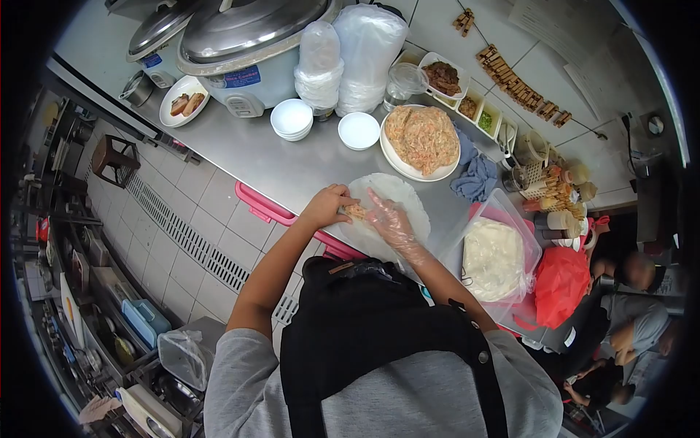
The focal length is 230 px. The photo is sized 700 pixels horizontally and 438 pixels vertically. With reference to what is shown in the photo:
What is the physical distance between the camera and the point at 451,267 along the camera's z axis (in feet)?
1.81

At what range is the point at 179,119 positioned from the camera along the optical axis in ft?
1.71

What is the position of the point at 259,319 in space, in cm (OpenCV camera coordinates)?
(-15.6, 16.2, 31.6)

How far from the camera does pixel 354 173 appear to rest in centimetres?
60.9

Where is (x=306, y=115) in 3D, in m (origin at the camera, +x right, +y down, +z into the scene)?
(-0.121, -0.261, 0.511)

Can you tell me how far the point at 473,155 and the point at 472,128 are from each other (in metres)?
0.09

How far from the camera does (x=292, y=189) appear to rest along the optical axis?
576 millimetres

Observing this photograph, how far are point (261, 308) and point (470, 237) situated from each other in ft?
1.75

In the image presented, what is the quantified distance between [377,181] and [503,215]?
41.6 cm

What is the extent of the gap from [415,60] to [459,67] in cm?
14.0

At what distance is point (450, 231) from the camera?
0.60 meters

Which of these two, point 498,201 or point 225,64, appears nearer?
point 225,64

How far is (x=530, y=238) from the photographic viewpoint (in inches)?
22.85

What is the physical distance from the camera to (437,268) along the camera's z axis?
41.9cm

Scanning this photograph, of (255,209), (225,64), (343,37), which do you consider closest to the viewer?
(225,64)

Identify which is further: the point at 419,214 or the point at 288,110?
the point at 419,214

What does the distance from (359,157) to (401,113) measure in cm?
16.5

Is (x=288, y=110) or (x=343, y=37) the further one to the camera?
(x=288, y=110)

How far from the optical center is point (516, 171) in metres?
0.56

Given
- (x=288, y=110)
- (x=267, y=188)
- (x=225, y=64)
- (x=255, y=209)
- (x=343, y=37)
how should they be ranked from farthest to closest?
1. (x=255, y=209)
2. (x=267, y=188)
3. (x=288, y=110)
4. (x=343, y=37)
5. (x=225, y=64)

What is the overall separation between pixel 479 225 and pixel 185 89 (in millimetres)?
1056

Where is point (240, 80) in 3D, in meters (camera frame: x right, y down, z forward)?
(-0.254, -0.308, 0.379)

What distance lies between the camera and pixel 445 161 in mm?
556
